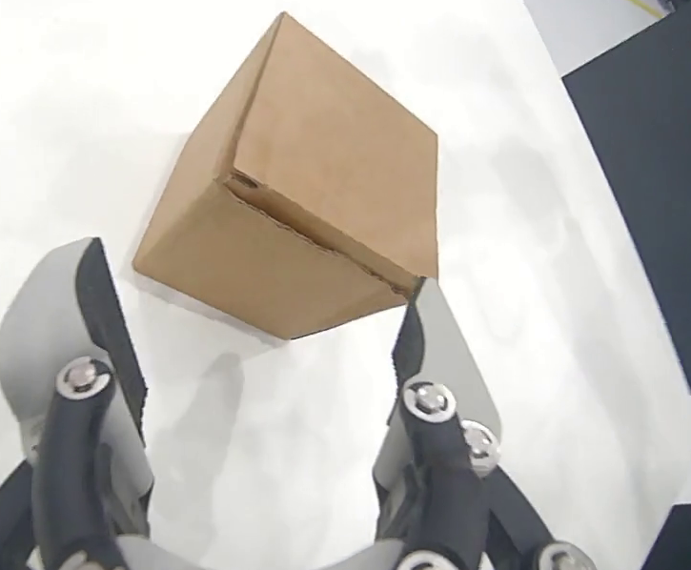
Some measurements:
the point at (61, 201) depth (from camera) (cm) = 16.6
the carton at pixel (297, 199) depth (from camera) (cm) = 13.0
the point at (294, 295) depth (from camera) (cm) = 17.7
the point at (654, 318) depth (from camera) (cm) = 53.7
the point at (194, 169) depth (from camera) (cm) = 15.4
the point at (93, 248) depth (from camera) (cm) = 9.3
